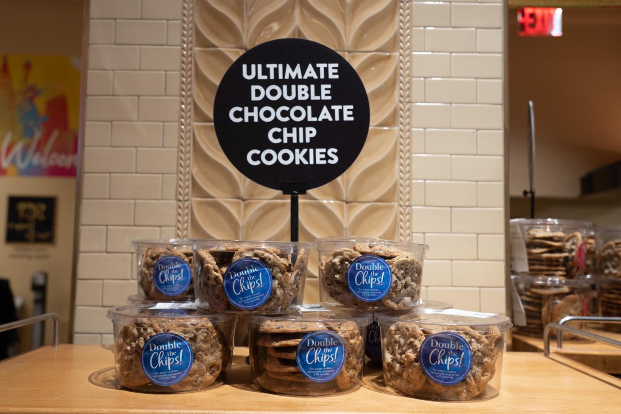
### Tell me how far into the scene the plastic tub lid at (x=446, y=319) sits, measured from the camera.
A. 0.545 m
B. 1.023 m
B.

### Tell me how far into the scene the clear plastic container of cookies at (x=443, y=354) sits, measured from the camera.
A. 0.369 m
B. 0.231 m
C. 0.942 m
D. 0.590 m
C.

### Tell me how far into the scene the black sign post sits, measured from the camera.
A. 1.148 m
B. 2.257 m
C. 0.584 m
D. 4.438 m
A.

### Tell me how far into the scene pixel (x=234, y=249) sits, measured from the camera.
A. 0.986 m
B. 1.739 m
A.

